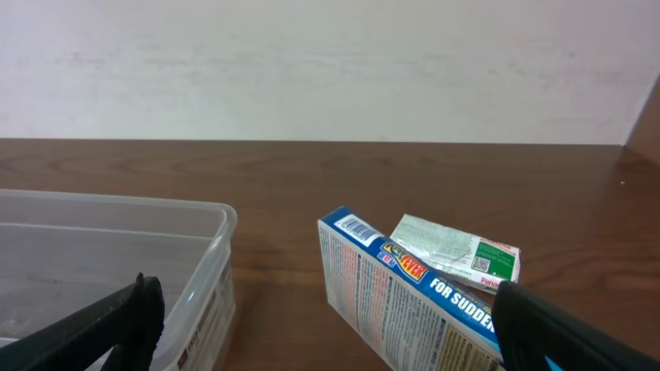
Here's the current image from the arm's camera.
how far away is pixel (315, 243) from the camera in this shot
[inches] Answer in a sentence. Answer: Its depth is about 14.9 inches.
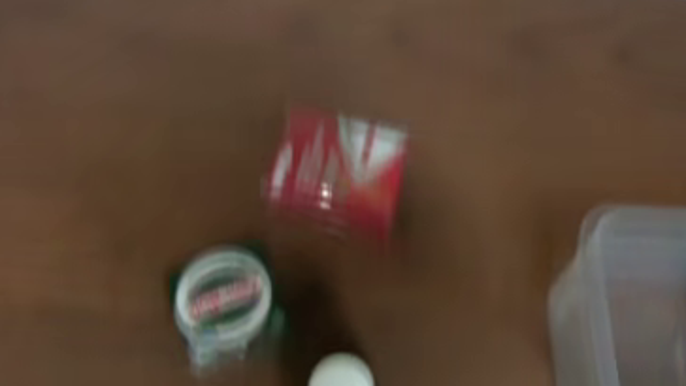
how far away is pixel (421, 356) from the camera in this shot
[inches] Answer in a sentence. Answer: Its depth is about 15.5 inches.
